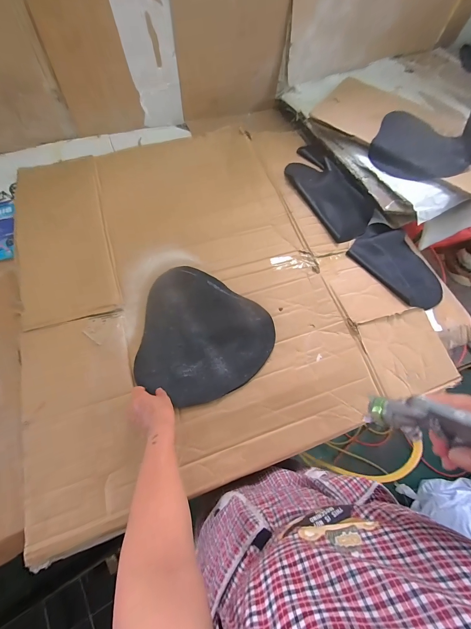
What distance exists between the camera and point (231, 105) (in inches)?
44.77

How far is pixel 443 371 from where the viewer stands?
0.674 m

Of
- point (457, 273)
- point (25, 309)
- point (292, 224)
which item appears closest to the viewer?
point (25, 309)

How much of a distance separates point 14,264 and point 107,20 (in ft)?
2.548

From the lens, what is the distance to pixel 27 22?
0.728 m

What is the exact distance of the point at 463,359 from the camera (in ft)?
4.537

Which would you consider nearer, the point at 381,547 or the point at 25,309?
the point at 381,547

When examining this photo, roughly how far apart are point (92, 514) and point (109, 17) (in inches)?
51.27

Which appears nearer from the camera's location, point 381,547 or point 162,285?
point 381,547

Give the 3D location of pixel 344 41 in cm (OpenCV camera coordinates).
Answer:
(42.7, -106.7, 101.4)

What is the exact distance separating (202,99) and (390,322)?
3.928ft

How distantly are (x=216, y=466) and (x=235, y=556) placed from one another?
0.585 ft

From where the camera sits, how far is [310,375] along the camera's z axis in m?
0.623

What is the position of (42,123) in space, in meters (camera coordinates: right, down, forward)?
(-0.654, -0.647, 0.879)

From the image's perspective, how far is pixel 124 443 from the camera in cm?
54.9

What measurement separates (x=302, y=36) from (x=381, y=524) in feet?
4.619

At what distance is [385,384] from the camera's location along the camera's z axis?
0.640 meters

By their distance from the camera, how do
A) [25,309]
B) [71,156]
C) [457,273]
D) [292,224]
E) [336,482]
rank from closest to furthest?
[336,482], [25,309], [292,224], [71,156], [457,273]

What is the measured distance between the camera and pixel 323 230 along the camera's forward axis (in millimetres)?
801

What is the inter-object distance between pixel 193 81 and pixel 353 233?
93.2cm

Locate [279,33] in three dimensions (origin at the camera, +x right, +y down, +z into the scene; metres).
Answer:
(0.159, -1.002, 0.924)

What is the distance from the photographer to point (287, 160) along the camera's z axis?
35.56 inches

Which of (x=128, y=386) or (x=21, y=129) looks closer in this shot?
(x=128, y=386)
